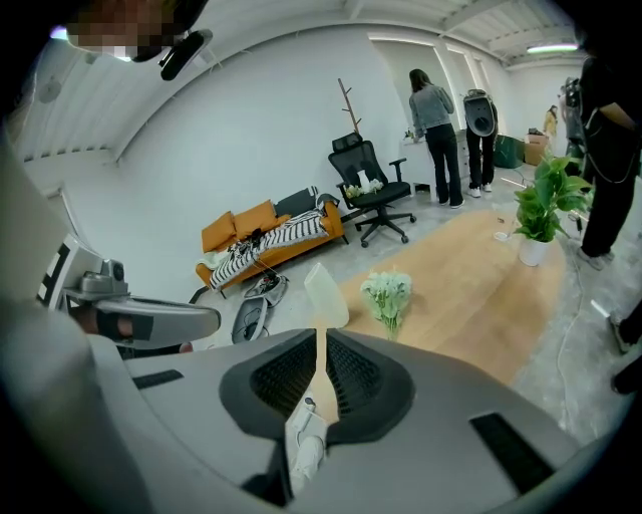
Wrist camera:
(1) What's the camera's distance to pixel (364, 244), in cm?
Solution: 145.3 cm
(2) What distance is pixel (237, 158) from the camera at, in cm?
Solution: 154.8 cm
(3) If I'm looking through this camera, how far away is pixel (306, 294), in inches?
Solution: 50.4 in
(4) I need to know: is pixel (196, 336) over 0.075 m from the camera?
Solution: yes
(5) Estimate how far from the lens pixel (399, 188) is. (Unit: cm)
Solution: 113.9 cm
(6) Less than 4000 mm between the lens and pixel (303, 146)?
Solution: yes
